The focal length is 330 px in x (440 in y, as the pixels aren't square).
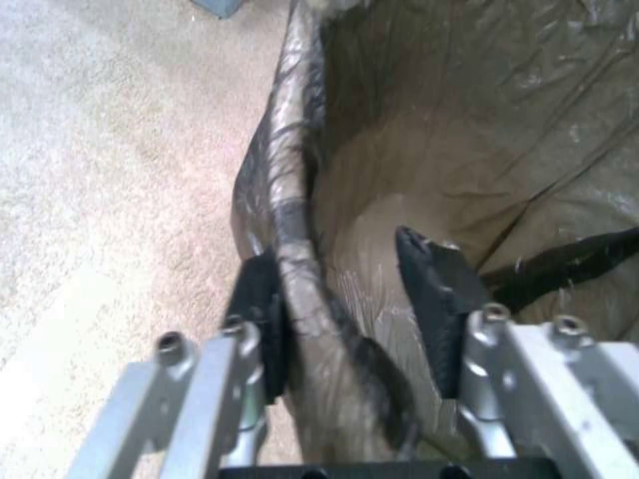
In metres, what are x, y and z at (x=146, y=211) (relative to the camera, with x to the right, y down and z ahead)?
(-0.200, -0.029, 0.376)

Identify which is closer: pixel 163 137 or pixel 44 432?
pixel 44 432

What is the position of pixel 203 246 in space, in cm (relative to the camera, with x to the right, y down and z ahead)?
(-12.9, 0.2, 36.6)

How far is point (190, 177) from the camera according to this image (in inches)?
15.62

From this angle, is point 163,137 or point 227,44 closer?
point 163,137

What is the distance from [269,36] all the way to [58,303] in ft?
1.286

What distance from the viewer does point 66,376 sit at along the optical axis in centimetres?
31.0

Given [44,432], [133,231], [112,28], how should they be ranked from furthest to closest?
[112,28] → [133,231] → [44,432]

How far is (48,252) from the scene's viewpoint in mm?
355

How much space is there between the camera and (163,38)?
1.592ft

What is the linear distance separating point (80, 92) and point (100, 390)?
309mm

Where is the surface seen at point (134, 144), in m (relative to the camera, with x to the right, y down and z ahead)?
(-0.233, -0.095, 0.410)

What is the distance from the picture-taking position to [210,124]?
0.434 m

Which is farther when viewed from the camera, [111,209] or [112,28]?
[112,28]

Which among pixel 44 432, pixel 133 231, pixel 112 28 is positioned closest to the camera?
pixel 44 432

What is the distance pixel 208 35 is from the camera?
1.645 feet

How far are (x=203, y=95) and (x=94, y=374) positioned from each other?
293 mm

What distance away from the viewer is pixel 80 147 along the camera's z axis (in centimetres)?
40.4

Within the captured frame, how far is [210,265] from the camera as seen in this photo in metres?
0.359

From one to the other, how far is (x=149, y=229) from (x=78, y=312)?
9.1 cm

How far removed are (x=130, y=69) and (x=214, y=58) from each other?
11.6 centimetres

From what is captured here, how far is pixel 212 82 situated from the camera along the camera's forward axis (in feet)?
1.531

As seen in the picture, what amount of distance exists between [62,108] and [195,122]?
172 mm
